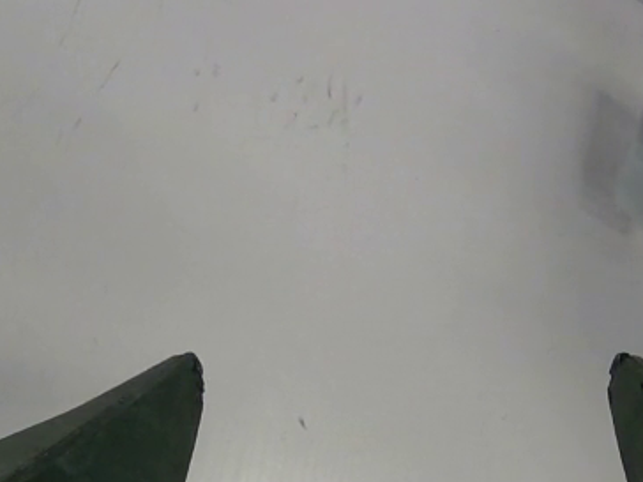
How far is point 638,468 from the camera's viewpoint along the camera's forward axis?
0.396 ft

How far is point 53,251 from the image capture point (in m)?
0.35

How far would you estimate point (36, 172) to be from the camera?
1.187 ft

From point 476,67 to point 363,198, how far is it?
0.15m

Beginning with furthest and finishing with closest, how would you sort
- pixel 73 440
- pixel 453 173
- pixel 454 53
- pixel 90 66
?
1. pixel 454 53
2. pixel 453 173
3. pixel 90 66
4. pixel 73 440

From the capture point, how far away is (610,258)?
19.45 inches

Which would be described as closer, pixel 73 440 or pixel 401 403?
pixel 73 440

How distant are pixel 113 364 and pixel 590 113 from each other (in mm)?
395

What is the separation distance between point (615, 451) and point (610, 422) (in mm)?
19

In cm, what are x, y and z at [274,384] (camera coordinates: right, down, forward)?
(-2.5, 7.7, 37.4)

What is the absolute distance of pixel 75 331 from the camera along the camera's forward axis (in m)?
0.35

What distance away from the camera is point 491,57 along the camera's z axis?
19.88 inches

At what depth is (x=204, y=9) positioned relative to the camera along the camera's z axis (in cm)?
42.5

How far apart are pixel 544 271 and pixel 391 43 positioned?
0.19 m

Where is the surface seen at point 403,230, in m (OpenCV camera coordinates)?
(0.052, -0.006, 0.433)

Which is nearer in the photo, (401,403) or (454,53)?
(401,403)

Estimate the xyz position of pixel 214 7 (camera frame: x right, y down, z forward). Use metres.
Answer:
(-0.061, -0.136, 0.428)

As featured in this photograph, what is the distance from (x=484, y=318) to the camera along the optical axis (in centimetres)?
43.7

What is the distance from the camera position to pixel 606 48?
56.0 cm

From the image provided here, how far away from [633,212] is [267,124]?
0.27m

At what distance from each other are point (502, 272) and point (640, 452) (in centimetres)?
33.8

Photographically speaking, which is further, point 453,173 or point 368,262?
point 453,173

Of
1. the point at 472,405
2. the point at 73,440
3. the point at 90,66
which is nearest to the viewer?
the point at 73,440
